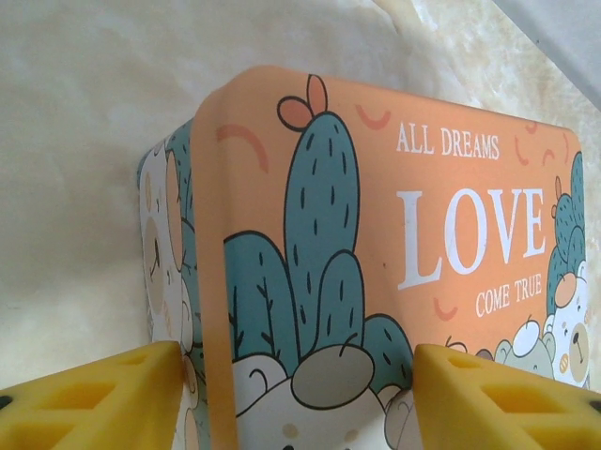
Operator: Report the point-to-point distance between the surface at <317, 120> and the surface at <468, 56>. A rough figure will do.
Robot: around 0.22 m
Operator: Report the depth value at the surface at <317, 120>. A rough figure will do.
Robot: around 0.08 m
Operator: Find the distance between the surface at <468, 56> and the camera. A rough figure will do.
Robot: around 0.24 m
